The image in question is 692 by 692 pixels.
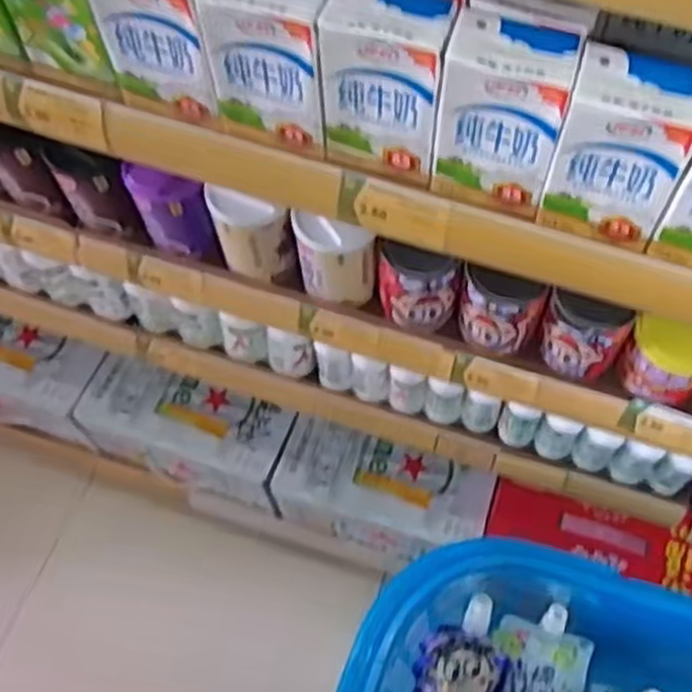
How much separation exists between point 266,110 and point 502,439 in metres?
0.463

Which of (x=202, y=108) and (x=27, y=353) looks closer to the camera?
(x=202, y=108)

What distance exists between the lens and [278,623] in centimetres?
151.7

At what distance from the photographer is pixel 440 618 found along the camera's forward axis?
70.8 cm

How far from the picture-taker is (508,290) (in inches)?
22.51

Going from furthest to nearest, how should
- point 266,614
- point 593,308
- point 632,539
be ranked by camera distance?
1. point 266,614
2. point 632,539
3. point 593,308

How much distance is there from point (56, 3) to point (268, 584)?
123.0cm

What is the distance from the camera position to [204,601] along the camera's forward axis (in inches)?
58.97

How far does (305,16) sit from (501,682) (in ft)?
1.917

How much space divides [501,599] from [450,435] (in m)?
0.172

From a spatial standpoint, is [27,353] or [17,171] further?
[27,353]

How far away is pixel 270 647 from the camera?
1511 mm

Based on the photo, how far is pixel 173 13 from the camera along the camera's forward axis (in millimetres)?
421

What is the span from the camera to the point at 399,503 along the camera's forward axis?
1.056m

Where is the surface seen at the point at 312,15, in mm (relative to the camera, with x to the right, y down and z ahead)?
(-16, -168, 392)

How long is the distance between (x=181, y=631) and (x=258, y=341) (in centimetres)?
83.1

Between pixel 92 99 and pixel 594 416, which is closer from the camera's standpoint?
pixel 92 99

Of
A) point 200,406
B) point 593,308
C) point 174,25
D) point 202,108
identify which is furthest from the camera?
point 200,406

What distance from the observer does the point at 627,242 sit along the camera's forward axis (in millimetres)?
436

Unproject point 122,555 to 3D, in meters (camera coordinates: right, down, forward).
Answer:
(-0.355, 0.332, 1.446)

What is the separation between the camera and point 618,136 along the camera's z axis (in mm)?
372

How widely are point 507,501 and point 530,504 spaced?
0.030m

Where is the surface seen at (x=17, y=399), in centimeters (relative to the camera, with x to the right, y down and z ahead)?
(-42.8, 6.2, 115.9)
